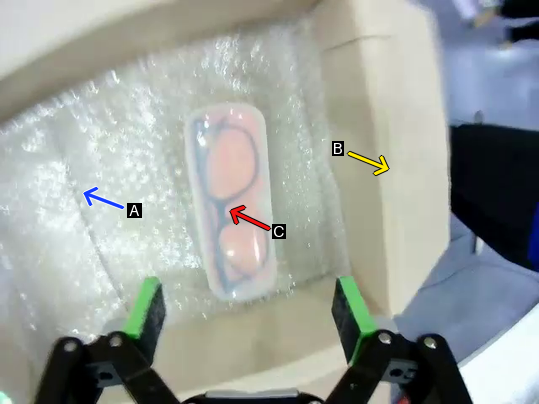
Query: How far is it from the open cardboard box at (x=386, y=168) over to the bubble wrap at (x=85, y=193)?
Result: around 231 mm
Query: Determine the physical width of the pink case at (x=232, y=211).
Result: around 58 mm
